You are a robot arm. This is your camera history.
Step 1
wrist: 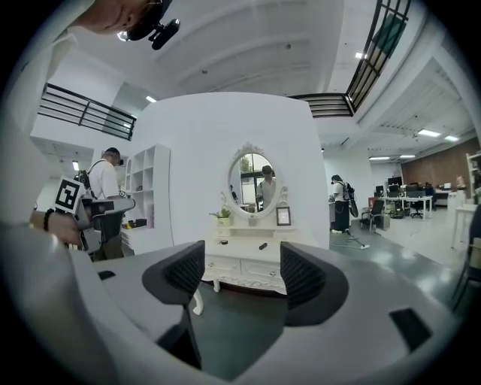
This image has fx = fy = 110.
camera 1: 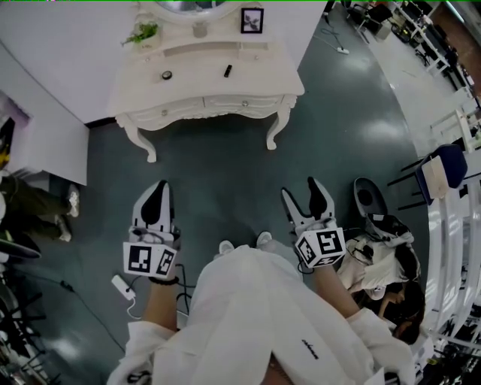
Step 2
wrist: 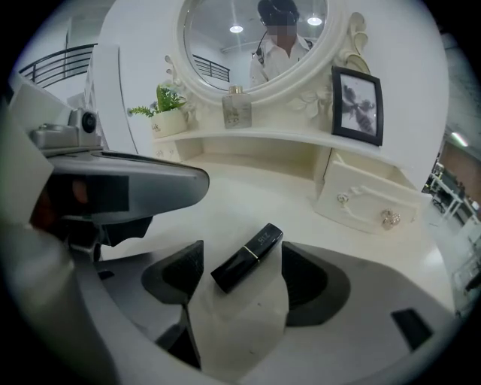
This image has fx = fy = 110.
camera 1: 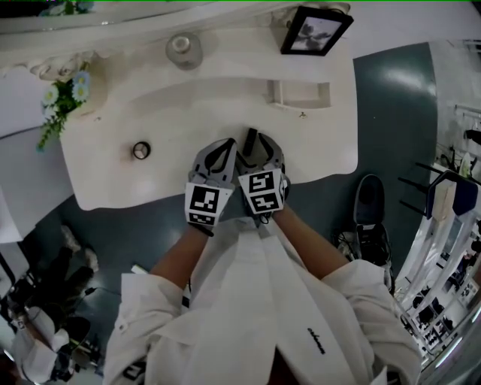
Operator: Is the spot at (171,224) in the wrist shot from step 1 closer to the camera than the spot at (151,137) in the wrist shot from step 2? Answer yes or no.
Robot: no
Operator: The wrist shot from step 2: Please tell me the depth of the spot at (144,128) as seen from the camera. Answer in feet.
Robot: 1 ft
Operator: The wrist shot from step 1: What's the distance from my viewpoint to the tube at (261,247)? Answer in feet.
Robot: 2 ft
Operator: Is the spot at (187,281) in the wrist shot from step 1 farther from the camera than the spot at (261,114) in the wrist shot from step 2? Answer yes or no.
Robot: no
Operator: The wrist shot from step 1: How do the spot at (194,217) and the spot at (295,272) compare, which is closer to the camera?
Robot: the spot at (295,272)
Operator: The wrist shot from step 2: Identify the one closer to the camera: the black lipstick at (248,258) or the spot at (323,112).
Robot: the black lipstick at (248,258)
